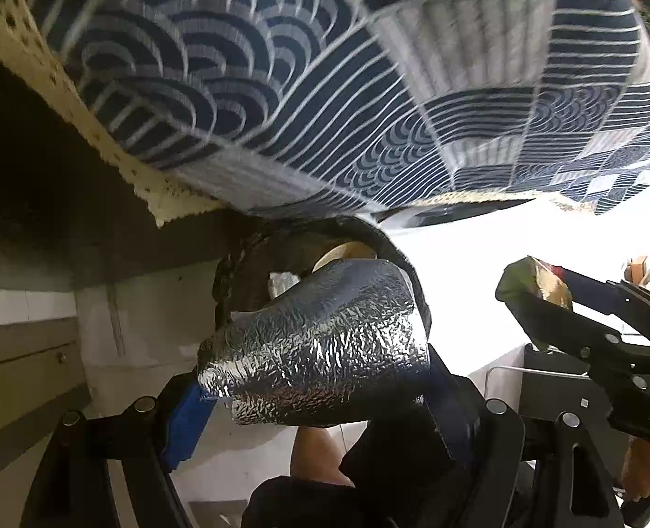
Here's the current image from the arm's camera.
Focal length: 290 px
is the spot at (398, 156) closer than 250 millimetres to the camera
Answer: yes
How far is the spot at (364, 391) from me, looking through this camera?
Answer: about 8.9 centimetres
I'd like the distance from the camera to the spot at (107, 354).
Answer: about 65.6 centimetres
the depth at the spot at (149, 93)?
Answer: about 6.2 centimetres
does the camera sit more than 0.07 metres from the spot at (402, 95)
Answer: yes
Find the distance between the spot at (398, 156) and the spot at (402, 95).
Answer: about 6.6 centimetres
